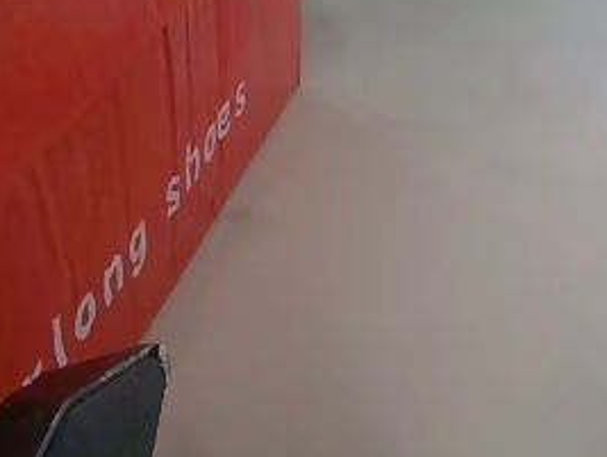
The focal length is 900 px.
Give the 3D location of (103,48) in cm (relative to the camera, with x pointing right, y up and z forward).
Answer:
(-2.3, 2.1, 11.1)

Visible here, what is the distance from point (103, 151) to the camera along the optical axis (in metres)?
0.123

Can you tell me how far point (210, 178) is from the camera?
0.585 ft

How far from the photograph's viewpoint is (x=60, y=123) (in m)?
0.102

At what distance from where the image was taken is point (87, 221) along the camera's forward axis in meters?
0.122

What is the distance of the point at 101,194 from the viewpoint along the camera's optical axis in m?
0.125

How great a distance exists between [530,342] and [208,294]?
6.0 cm

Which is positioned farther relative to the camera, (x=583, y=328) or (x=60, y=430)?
(x=583, y=328)

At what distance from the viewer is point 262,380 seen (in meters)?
0.149

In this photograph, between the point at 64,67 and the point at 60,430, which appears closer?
the point at 60,430

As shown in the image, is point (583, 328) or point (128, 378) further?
point (583, 328)

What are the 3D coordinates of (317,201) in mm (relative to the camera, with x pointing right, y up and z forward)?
(3, 5, 193)

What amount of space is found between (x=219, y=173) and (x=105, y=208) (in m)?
0.059

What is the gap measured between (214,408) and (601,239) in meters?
0.086

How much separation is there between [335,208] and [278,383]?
0.053m

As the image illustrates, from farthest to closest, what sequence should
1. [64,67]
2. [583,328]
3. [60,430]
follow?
[583,328]
[64,67]
[60,430]

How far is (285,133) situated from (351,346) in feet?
0.246

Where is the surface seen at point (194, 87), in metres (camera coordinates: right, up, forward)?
(-0.018, 0.023, 0.155)

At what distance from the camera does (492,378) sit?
0.147 metres

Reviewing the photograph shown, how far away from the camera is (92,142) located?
4.69 inches

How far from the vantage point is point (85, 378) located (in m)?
0.091

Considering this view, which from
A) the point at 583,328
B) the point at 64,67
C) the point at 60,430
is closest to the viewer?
the point at 60,430
